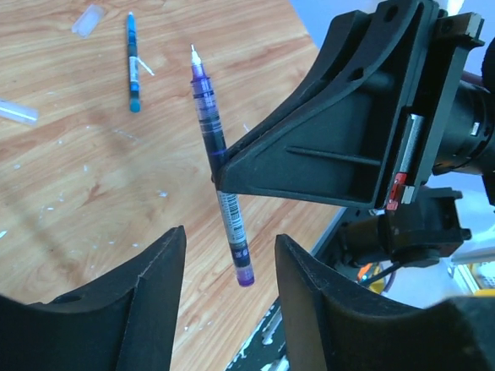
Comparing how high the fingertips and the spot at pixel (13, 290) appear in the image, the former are higher.
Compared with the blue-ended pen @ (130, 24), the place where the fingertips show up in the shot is lower.
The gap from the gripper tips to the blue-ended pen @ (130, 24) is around 304 millimetres.
